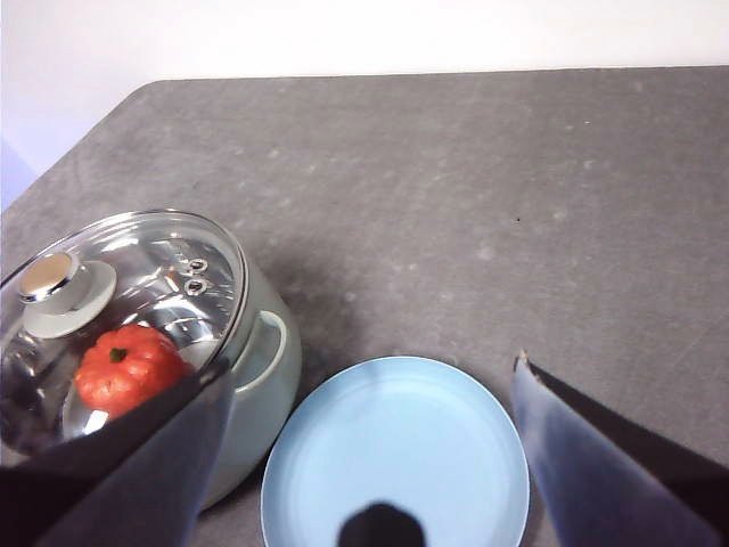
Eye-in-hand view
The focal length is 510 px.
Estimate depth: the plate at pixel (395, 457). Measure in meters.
0.407
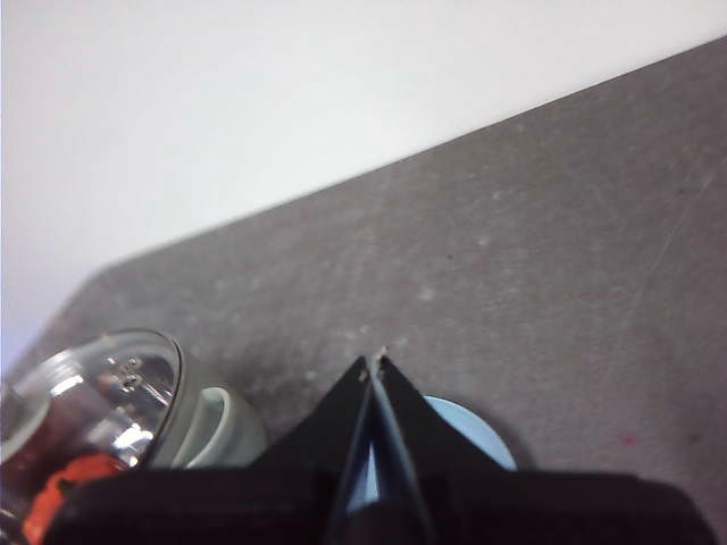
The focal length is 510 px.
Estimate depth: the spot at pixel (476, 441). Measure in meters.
0.365
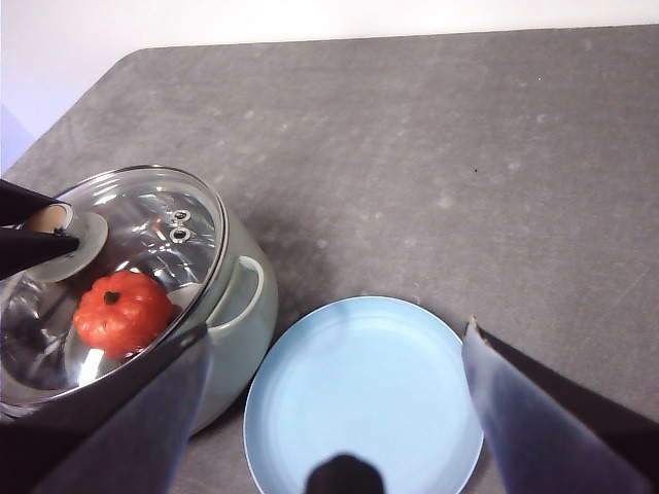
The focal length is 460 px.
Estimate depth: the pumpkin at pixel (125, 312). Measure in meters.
0.401
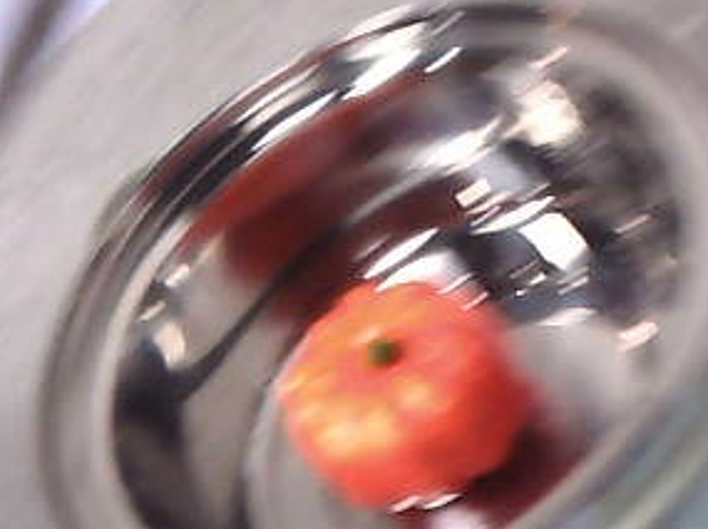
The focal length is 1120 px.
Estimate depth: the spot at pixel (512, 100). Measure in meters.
0.399
